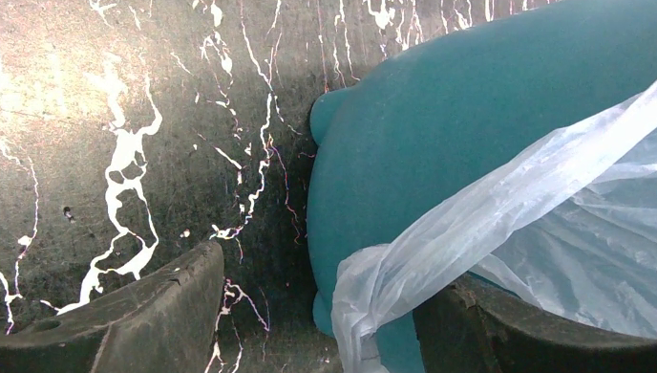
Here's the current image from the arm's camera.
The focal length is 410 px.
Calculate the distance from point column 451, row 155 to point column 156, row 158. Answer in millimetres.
119 mm
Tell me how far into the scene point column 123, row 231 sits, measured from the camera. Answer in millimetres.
164 mm
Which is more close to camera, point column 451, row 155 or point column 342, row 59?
point column 451, row 155
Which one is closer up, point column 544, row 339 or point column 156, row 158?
point column 544, row 339
